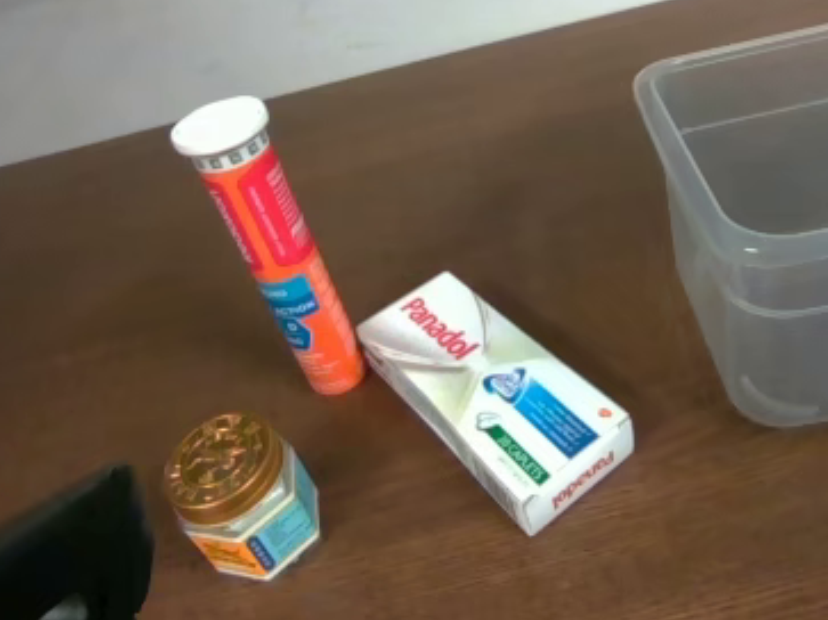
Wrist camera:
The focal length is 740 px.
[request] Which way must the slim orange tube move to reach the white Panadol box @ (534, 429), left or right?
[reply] Right
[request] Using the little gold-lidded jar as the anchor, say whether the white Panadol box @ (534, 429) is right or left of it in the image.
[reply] Right
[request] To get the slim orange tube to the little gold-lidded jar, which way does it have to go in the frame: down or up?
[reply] Down
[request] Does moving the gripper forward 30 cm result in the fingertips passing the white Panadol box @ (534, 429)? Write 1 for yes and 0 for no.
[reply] 1
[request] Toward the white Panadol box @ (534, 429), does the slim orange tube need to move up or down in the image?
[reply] Down
